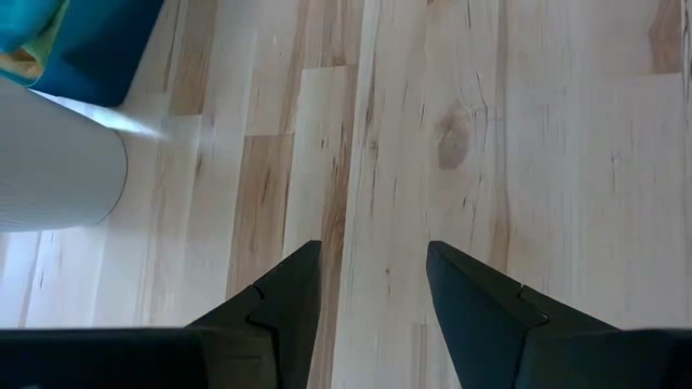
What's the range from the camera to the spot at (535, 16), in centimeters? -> 20.9 centimeters.
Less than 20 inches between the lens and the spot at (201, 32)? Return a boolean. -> True
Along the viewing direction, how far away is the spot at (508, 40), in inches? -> 8.4 inches.
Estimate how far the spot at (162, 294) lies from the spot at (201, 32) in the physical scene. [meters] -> 0.223 meters.
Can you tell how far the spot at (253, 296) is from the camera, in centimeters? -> 6.8 centimeters.
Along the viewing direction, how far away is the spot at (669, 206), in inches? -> 6.8 inches.
